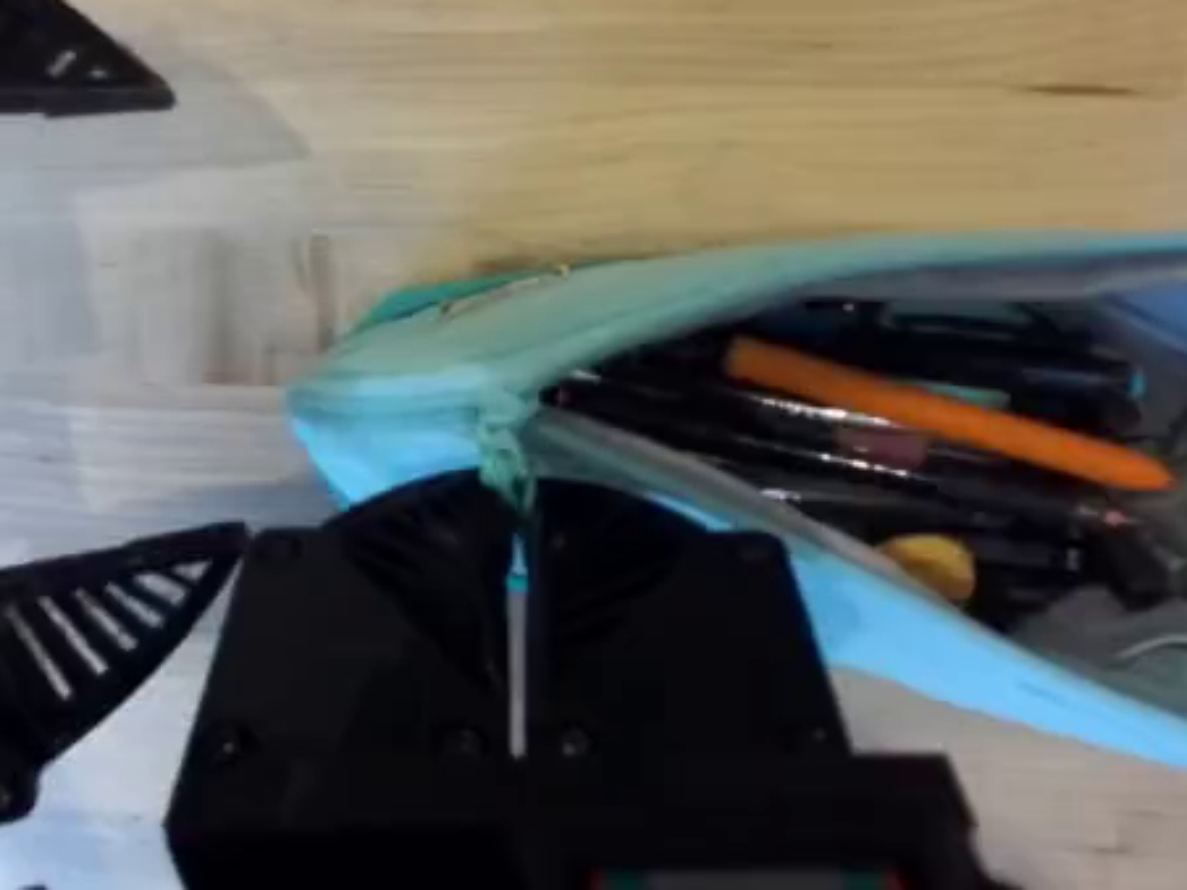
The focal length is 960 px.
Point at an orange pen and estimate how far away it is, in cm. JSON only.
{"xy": [946, 410], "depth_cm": 23.0}
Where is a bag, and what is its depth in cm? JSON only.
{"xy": [841, 471], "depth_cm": 23.7}
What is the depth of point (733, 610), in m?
0.128
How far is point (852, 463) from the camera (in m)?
0.236
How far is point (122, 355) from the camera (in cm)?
29.5
